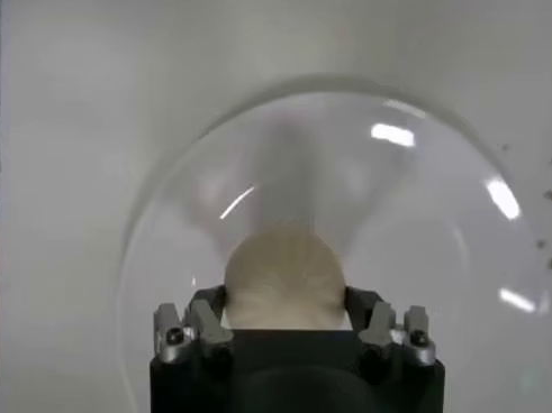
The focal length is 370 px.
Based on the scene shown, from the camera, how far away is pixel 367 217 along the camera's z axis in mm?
291

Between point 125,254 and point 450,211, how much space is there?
0.25m

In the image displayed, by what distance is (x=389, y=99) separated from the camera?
301 millimetres

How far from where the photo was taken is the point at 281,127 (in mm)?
275

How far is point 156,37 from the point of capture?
287mm

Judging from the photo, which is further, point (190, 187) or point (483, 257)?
point (483, 257)

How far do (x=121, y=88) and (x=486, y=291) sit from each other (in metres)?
0.33

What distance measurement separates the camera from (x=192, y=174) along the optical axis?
26.8cm

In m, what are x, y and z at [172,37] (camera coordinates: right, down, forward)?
(-0.081, -0.131, 0.288)

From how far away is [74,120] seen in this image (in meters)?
0.28

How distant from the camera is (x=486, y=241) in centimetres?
29.4

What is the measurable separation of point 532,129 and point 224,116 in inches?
9.97

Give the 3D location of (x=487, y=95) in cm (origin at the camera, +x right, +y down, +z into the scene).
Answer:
(17.3, -9.1, 30.9)

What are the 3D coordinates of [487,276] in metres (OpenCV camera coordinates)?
(0.167, 0.055, 0.296)

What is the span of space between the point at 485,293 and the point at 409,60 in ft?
0.64

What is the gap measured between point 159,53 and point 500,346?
1.154ft

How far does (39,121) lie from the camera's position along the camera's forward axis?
0.28m

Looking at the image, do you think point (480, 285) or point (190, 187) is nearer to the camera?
point (190, 187)

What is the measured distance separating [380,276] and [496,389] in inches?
4.97

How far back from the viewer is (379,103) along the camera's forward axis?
271mm
